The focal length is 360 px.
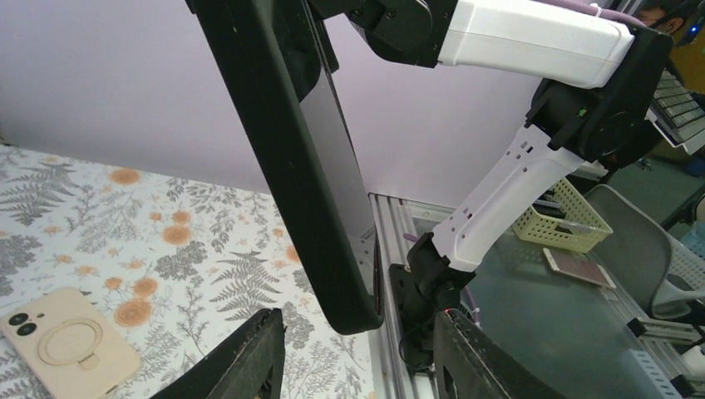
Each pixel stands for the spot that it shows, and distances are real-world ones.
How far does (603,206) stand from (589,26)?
798mm

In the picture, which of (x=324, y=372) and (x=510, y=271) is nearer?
(x=324, y=372)

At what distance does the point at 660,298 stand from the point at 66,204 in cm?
128.3

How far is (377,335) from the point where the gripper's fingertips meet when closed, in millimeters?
473

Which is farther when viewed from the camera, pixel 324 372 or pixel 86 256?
pixel 86 256

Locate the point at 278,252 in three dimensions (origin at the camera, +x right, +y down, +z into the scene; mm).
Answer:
(-127, 91, 607)

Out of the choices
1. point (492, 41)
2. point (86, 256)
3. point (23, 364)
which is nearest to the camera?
point (492, 41)

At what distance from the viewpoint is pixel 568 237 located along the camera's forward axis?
83.1 cm

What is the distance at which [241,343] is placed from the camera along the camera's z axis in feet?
0.23

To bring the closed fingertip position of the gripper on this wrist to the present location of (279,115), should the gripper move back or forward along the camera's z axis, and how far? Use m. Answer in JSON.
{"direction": "back", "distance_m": 0.028}

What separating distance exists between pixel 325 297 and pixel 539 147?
379 mm

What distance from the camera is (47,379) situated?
36.6 centimetres

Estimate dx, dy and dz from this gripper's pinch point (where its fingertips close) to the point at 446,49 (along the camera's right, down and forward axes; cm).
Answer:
(6.8, -14.7, 17.5)

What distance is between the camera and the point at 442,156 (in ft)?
2.55

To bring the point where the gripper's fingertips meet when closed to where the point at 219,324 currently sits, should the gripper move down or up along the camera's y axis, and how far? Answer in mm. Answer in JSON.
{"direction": "down", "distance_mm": 133}

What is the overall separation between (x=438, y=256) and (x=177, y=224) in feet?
1.37

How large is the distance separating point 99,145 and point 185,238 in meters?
0.30

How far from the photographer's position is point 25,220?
51.2 cm

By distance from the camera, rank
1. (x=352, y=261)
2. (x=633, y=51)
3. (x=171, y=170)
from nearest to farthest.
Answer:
(x=352, y=261), (x=633, y=51), (x=171, y=170)

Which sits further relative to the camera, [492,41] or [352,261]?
[492,41]

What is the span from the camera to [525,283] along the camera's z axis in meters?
0.72

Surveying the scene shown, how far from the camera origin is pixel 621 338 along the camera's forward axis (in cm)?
67.9

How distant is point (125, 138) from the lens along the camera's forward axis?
68.6 cm

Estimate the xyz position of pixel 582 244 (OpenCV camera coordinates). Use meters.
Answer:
(0.542, 0.110, 0.847)

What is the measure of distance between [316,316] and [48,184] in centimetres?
48.1

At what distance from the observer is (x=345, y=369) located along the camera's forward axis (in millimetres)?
480

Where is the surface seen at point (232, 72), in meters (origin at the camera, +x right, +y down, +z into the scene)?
(-0.022, -0.022, 0.063)
